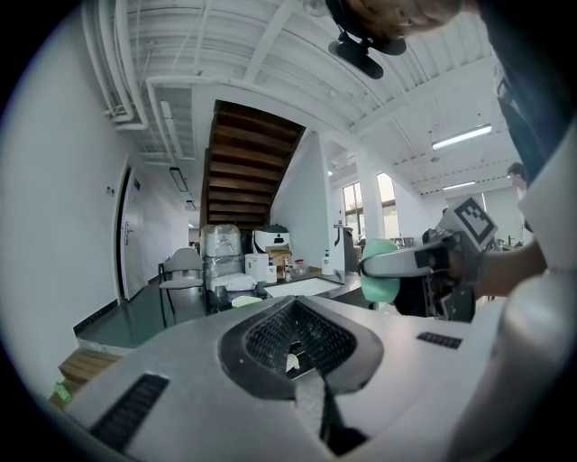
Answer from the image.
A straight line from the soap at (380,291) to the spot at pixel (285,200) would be 2.4 m long.
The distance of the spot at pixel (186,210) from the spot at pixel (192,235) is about 1.0 m.
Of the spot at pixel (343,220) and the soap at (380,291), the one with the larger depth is the spot at pixel (343,220).
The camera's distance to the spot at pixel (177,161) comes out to 2.1 m.
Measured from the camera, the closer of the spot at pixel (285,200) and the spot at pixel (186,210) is the spot at pixel (285,200).
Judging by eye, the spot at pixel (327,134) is 1.7 m from the camera.
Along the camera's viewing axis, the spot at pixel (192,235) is 4.3 m out.
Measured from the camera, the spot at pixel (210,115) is 1.2 m away.
